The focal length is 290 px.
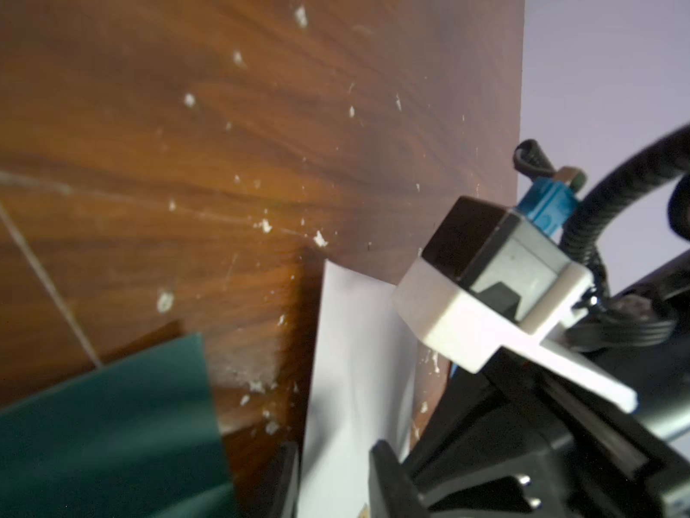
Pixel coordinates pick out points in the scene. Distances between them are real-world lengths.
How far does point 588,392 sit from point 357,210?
11.5cm

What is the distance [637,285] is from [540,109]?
56.8cm

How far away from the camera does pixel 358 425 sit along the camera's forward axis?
129mm

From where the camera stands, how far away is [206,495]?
6.9 cm

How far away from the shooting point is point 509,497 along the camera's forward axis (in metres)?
0.135

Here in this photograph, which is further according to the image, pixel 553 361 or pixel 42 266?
pixel 553 361

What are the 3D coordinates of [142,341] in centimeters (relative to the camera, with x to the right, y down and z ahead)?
(-4.3, 1.6, 5.9)

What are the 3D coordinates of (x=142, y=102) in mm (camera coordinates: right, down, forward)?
(-42, -30, 60)

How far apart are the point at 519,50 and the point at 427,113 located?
46.8 cm

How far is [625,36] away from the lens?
0.533 meters

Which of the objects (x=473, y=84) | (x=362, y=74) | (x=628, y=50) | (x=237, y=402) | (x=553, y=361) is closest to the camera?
(x=237, y=402)

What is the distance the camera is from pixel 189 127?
2.69 inches

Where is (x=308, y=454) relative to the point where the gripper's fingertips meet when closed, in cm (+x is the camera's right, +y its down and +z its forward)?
(-0.8, 1.0, 1.1)

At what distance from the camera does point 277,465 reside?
7.6cm

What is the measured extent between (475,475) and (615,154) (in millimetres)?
645

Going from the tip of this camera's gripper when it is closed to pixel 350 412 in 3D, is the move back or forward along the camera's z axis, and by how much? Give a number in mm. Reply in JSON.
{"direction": "forward", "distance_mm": 32}

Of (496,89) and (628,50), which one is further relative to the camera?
(628,50)

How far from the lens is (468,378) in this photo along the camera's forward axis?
5.52 inches

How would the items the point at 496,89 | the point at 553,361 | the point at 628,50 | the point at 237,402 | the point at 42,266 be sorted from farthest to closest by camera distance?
the point at 628,50 > the point at 496,89 > the point at 553,361 > the point at 237,402 > the point at 42,266

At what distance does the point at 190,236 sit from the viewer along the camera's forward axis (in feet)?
0.222

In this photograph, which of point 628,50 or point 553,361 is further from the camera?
point 628,50

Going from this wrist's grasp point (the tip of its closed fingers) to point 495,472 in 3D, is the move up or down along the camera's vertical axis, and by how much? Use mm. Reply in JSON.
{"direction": "down", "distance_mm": 23}

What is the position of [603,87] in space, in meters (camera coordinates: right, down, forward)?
(0.442, -0.273, 0.548)

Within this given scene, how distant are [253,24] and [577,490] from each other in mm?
197

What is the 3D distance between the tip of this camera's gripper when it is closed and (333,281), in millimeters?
53

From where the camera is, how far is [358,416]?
5.08 inches
